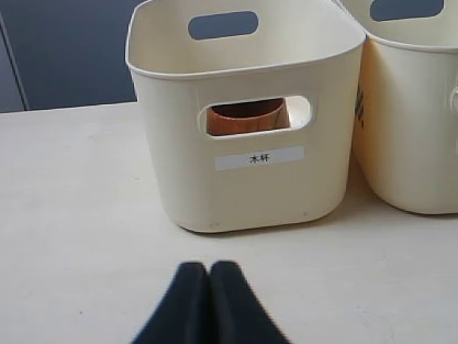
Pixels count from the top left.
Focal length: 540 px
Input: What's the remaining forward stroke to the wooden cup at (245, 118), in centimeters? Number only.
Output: 39
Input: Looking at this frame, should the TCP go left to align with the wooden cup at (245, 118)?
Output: No.
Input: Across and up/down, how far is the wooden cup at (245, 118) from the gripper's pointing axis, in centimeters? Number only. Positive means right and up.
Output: (4, -7)
